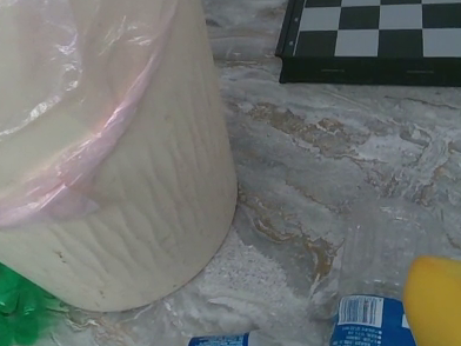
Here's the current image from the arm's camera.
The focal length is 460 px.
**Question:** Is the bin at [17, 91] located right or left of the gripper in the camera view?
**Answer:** left

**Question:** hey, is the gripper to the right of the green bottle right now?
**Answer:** yep

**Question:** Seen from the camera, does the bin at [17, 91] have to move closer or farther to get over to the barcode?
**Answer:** farther

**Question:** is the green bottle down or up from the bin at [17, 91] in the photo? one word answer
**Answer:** down

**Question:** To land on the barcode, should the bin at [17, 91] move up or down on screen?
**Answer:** down

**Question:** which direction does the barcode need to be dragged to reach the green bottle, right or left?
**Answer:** left

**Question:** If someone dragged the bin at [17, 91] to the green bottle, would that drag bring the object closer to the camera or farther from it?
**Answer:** farther

